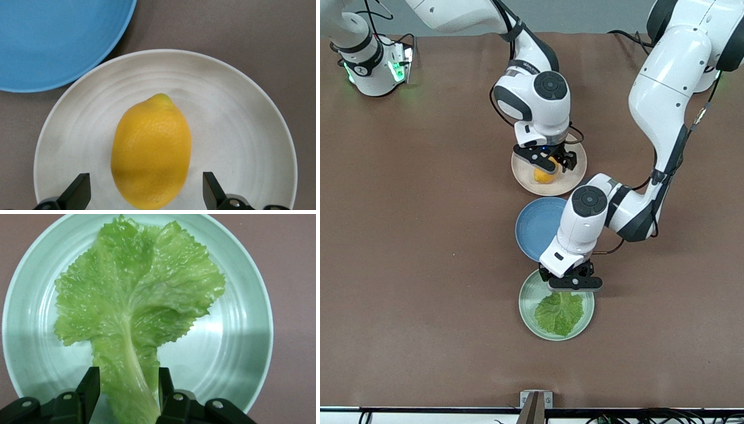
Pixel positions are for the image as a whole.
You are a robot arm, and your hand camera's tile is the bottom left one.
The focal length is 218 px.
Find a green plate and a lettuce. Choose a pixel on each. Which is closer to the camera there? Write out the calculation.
Green plate: at (241, 336), depth ~ 18.0 cm
Lettuce: at (134, 308), depth ~ 15.8 cm
Depths: 15.8 < 18.0
Answer: lettuce
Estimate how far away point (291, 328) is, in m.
0.20
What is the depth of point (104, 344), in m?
0.16
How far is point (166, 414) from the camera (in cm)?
9.6
